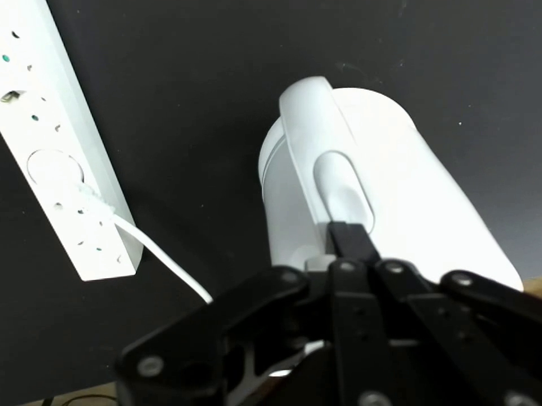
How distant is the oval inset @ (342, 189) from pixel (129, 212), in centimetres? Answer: I'd say 24.7 centimetres.
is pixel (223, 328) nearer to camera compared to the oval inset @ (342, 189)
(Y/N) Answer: Y.
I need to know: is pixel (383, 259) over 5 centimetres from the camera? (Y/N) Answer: Y.
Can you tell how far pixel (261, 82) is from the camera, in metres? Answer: Close to 0.309 metres.
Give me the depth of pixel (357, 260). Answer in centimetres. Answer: Its depth is about 13.4 centimetres.
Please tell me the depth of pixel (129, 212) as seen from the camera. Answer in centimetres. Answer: Around 37.2 centimetres.
